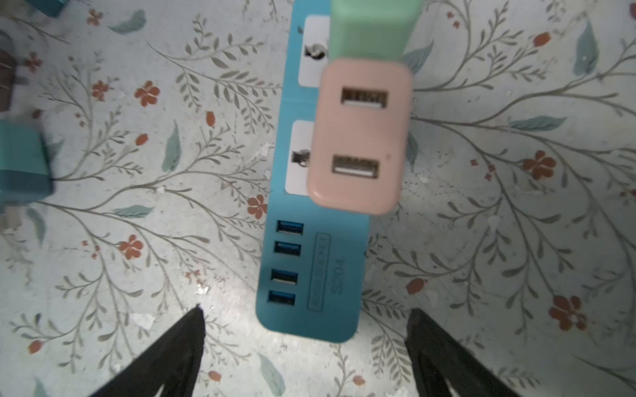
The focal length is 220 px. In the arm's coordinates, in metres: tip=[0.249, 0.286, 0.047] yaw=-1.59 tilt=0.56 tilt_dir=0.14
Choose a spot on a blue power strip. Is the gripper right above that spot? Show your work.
Blue power strip: pixel (314, 244)
Going straight down, the gripper lands at: (305, 312)
Gap right in the picture ≈ 0.004 m
Gap up in the picture ≈ 0.029 m
Picture right, in the arm's axes = (cos(yaw), sin(yaw)) = (cos(-1.59), sin(-1.59)) = (-0.019, -1.000)
Picture up, in the arm's axes = (-sin(yaw), cos(yaw)) = (1.000, -0.019)
Move = gap right × picture right + gap up × picture up = 0.004 × (-0.019, -1.000) + 0.029 × (1.000, -0.019) = (0.029, -0.005) m
Target = tip + move = (0.249, 0.286) + (0.029, -0.005) = (0.278, 0.281) m
Length of the move = √(0.029² + (-0.005)²) = 0.029 m
Lined up (within 0.02 m)? 0.029 ≥ 0.02, so no
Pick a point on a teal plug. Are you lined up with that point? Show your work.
Teal plug: pixel (372, 28)
Going straight down, the gripper lands at: (305, 312)
Gap right in the picture ≈ 0.024 m
Gap up in the picture ≈ 0.093 m
Picture right, in the arm's axes = (cos(yaw), sin(yaw)) = (cos(-1.59), sin(-1.59)) = (-0.019, -1.000)
Picture up, in the arm's axes = (-sin(yaw), cos(yaw)) = (1.000, -0.019)
Move = gap right × picture right + gap up × picture up = 0.024 × (-0.019, -1.000) + 0.093 × (1.000, -0.019) = (0.093, -0.026) m
Target = tip + move = (0.249, 0.286) + (0.093, -0.026) = (0.342, 0.260) m
Length of the move = √(0.093² + (-0.026)²) = 0.097 m
Lined up (within 0.02 m)? 0.097 ≥ 0.02, so no
